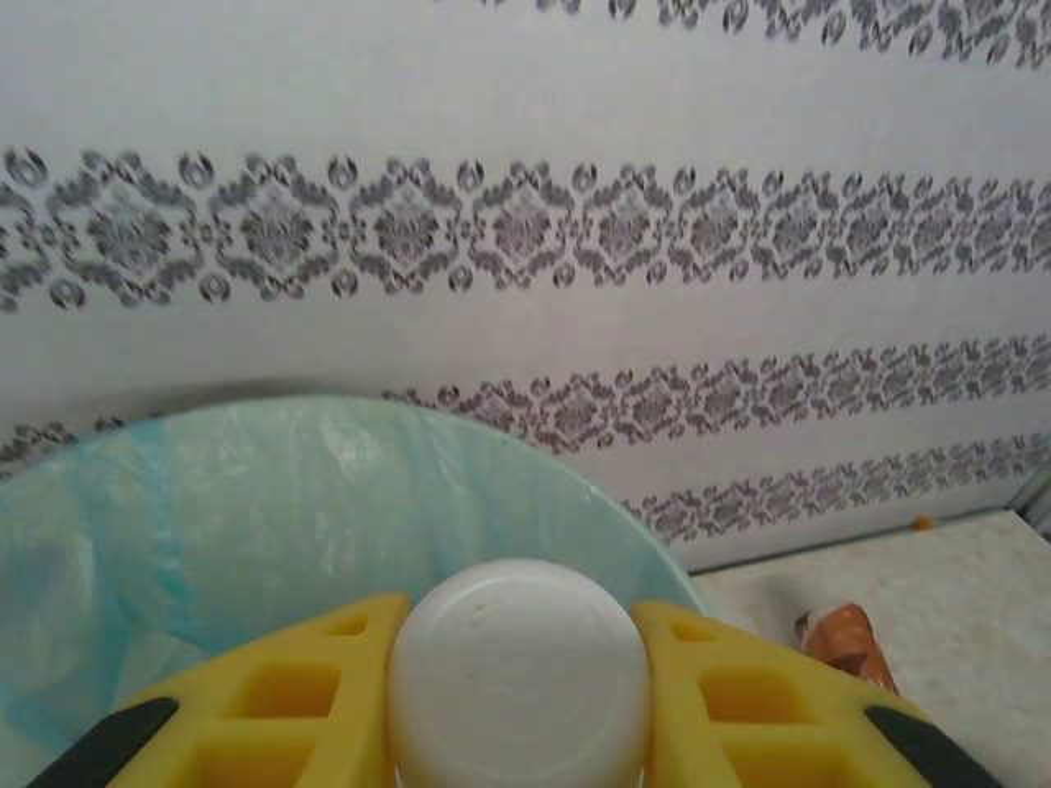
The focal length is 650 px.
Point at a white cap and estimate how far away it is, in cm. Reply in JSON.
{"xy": [519, 668], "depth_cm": 7.1}
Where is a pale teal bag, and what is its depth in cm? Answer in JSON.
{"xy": [169, 540], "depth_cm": 25.2}
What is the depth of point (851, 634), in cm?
49.8
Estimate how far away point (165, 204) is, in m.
0.27
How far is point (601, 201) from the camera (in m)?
0.34
